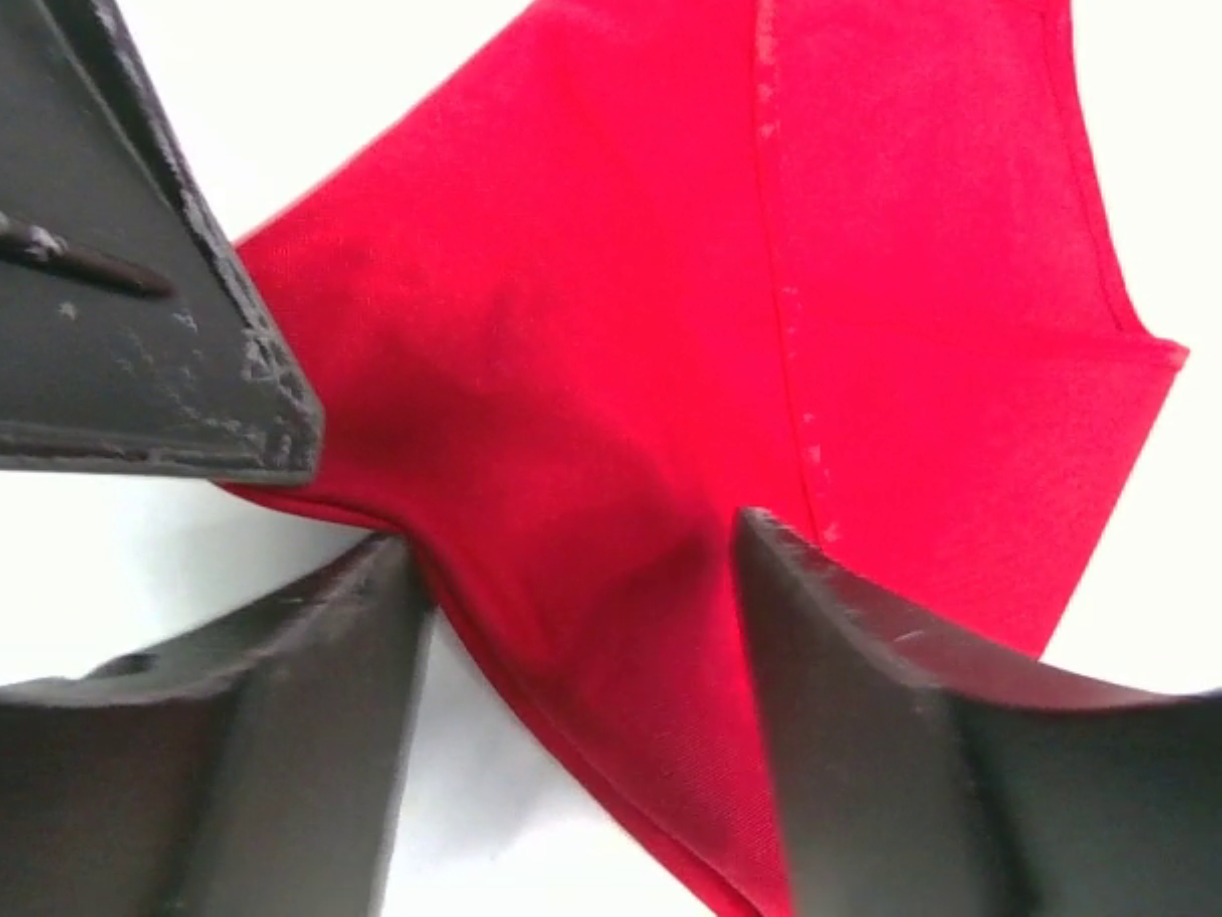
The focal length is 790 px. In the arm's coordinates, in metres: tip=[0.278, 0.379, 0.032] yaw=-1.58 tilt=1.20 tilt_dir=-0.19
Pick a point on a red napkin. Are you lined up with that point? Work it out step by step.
Red napkin: at (742, 232)
Going straight down, the gripper lands at: (581, 529)
Offset right in the picture ≈ 0.047 m
Offset up in the picture ≈ 0.077 m
Picture right, in the arm's axes = (cos(yaw), sin(yaw)) = (cos(-1.58), sin(-1.58)) = (-0.009, -1.000)
Picture up, in the arm's axes = (-sin(yaw), cos(yaw)) = (1.000, -0.009)
Move = offset right * picture right + offset up * picture up = 0.047 * (-0.009, -1.000) + 0.077 * (1.000, -0.009) = (0.077, -0.048) m
Target = tip + move = (0.278, 0.379) + (0.077, -0.048) = (0.355, 0.331) m
Length of the move = sqrt(0.077^2 + (-0.048)^2) = 0.091 m
Lined up (within 0.02 m)? 0.091 >= 0.02, so no
